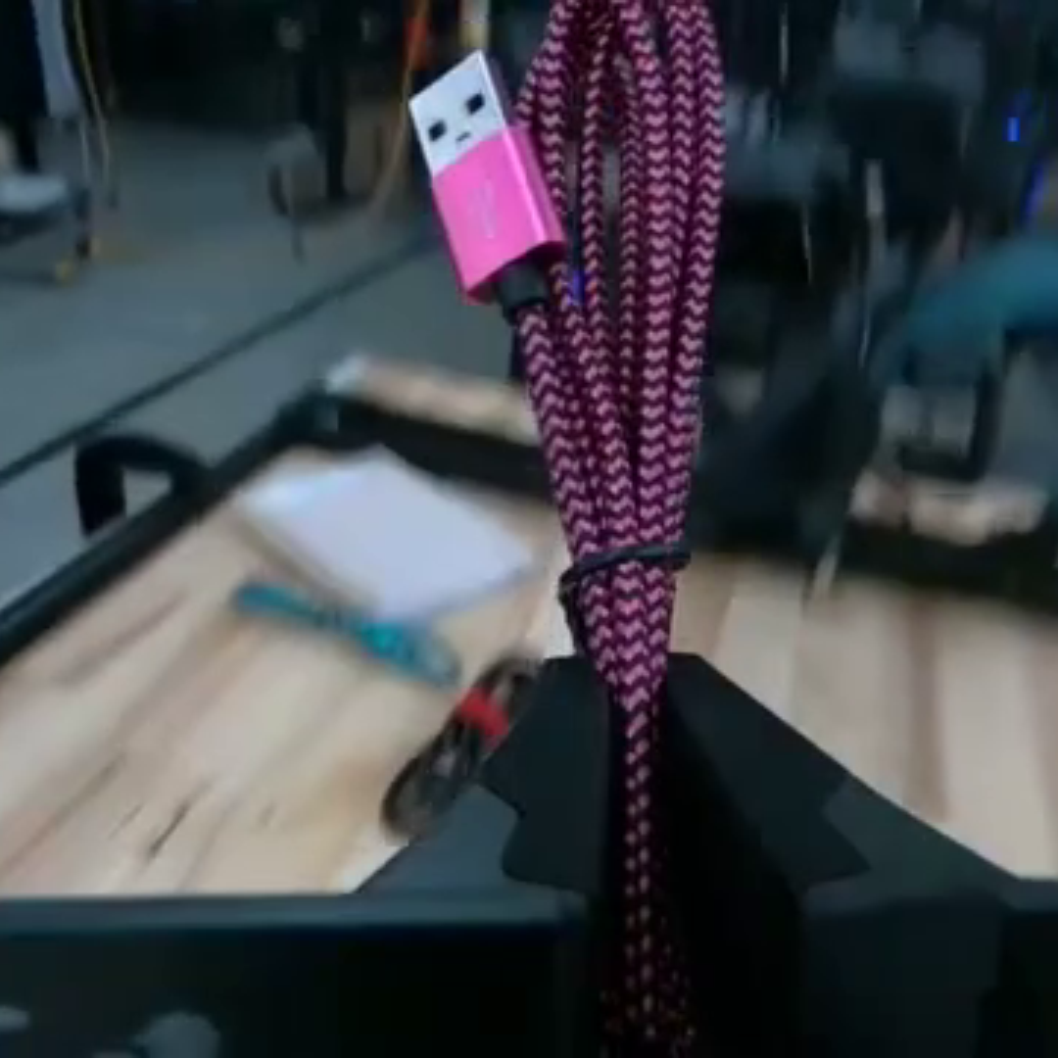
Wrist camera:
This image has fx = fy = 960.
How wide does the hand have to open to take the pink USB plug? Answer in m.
0.013 m
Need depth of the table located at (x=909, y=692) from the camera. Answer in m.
0.566 m
